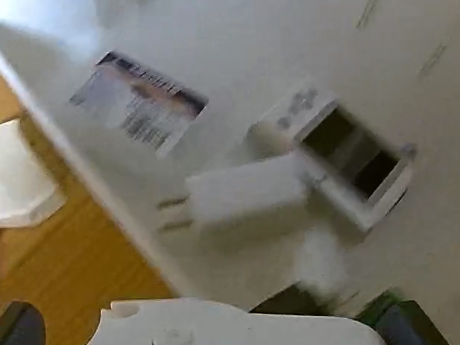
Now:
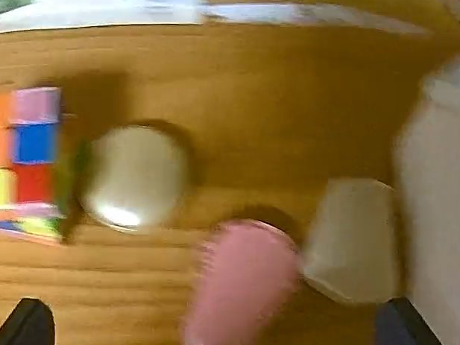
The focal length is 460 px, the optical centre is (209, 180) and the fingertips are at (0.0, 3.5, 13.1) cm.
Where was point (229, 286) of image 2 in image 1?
out of view
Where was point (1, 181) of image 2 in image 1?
out of view
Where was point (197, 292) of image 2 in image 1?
out of view
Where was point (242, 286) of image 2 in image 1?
out of view
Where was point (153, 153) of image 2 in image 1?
out of view
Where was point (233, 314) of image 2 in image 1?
out of view
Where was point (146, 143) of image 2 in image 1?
out of view
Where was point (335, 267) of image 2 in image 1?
[3, 200]
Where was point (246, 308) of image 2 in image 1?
out of view
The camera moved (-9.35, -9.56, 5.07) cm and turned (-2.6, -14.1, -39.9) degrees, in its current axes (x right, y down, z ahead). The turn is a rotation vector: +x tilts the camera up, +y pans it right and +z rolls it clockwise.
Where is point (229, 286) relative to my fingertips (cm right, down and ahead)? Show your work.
In image 1: out of view, so can't triangulate
Depth by eye: about 20.4 cm
Right of the camera = (x - centre x) * depth / focal length = (229 - 209) * 20.4 / 460 = 0.9 cm
Down from the camera = (y - centre y) * depth / focal length = (286 - 180) * 20.4 / 460 = 4.7 cm
Offset = (right, down, depth) - fingertips = (0.9, 4.7, 20.4) - (0.0, 3.5, 13.1) = (0.9, 1.2, 7.3) cm
Is that point where the fingertips would close? no
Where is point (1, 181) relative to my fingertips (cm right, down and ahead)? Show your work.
In image 1: out of view, so can't triangulate
Depth by eye: about 17.4 cm
Right of the camera: about -8.5 cm
Down from the camera: about 0.0 cm
Offset = (right, down, depth) - fingertips = (-8.5, 0.0, 17.4) - (0.0, 3.5, 13.1) = (-8.5, -3.5, 4.3) cm
Is that point where the fingertips would close? no
